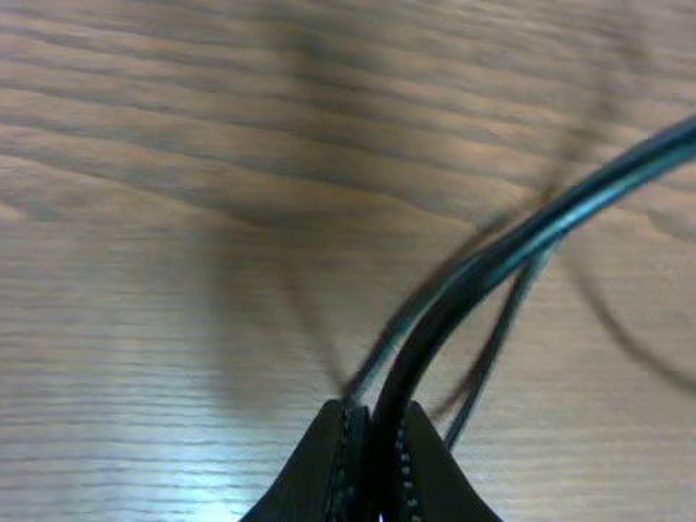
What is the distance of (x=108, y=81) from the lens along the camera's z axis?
17.2 cm

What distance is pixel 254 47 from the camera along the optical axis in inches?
7.08

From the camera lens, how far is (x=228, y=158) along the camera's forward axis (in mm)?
174

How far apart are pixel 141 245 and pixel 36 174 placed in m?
0.042

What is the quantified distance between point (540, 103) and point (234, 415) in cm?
17.1

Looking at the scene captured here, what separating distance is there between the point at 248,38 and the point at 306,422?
144mm

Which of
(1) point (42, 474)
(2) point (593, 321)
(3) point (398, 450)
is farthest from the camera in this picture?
(2) point (593, 321)

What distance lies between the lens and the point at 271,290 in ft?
0.560

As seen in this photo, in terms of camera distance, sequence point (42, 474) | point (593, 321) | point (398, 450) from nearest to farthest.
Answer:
point (398, 450)
point (42, 474)
point (593, 321)

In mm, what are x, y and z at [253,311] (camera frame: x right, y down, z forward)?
(-33, 18, 169)

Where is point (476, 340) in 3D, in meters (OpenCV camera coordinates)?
(0.049, 0.030, 0.178)

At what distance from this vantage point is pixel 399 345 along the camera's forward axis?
174 millimetres

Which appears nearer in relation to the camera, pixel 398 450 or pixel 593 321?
pixel 398 450

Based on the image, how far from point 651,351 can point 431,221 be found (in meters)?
0.107

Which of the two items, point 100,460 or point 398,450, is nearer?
point 398,450

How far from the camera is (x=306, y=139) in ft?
0.585

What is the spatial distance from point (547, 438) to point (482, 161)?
11.1 cm

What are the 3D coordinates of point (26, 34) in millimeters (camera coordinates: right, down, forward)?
(-113, -80, 171)

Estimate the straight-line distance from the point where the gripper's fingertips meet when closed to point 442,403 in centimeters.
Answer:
8.7

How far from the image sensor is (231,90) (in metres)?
0.177

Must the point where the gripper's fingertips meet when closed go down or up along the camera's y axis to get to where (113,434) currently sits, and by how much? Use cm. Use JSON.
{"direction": "down", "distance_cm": 2.4}

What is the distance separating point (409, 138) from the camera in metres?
0.183

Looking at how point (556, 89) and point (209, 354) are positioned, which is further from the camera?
point (556, 89)

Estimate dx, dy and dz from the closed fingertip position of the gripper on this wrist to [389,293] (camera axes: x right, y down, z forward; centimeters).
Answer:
(1.1, -2.2, 8.1)

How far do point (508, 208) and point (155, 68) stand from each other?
143mm

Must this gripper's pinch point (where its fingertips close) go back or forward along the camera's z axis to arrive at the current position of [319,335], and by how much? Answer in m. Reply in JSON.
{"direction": "forward", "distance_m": 0.076}

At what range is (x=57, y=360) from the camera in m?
0.160
